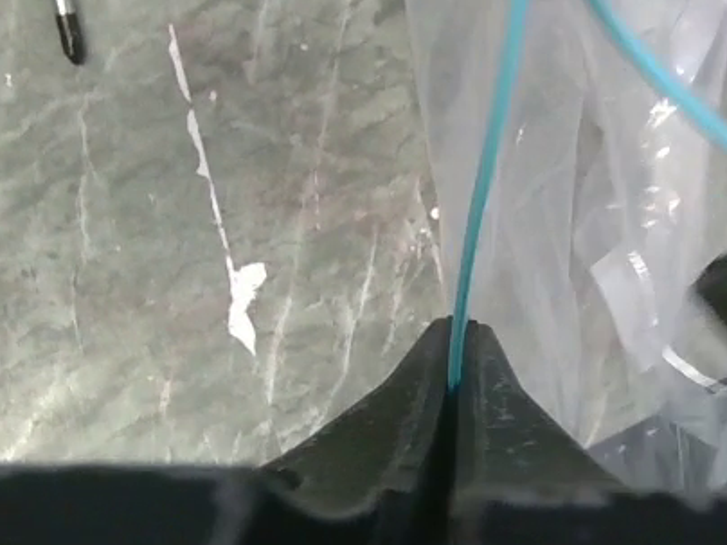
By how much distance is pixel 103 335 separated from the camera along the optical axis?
0.272 meters

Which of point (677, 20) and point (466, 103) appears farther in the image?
point (677, 20)

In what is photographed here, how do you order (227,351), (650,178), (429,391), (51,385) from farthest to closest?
(650,178), (227,351), (51,385), (429,391)

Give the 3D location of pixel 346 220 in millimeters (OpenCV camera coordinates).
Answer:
(-5, -20, 297)

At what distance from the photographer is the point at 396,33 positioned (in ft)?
0.954

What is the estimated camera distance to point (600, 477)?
75 mm

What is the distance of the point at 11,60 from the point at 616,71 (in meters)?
0.234

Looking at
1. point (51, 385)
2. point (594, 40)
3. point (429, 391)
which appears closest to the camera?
point (429, 391)

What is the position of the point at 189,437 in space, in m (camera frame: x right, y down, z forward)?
(-0.059, 0.058, 0.289)

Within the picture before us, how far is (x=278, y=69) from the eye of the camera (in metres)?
0.277

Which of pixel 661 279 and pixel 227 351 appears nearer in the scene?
pixel 227 351

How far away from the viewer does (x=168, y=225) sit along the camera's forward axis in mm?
273

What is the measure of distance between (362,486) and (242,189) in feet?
0.708

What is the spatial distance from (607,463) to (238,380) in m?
0.191

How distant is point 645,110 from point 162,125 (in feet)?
0.692

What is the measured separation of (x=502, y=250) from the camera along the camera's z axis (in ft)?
1.075

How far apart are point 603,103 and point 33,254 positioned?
231mm

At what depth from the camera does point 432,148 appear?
1.002ft

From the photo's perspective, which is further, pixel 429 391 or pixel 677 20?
pixel 677 20

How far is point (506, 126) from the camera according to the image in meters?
0.317

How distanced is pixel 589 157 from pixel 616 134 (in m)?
0.018

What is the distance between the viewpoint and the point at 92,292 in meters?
0.268

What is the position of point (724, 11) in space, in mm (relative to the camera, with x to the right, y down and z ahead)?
(176, -128, 353)
